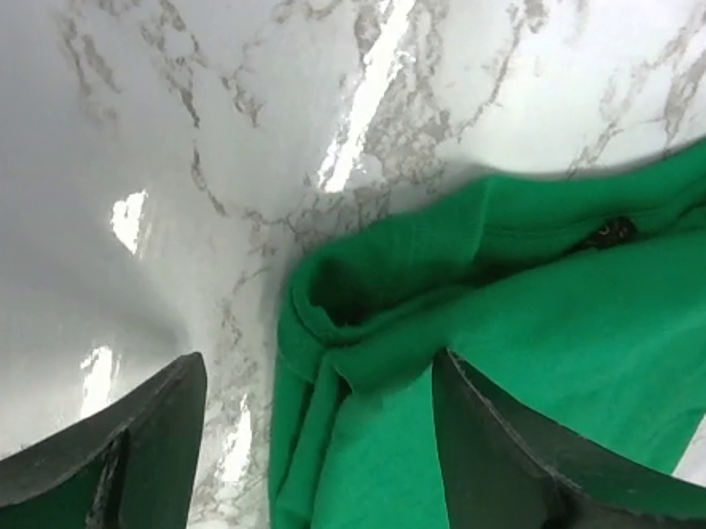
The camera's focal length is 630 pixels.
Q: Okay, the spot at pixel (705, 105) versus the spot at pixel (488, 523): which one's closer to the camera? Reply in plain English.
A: Going with the spot at pixel (488, 523).
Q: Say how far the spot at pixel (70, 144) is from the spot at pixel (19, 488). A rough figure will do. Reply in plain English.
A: ~63 mm
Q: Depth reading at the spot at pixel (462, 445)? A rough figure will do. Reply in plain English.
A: 117 mm from the camera.
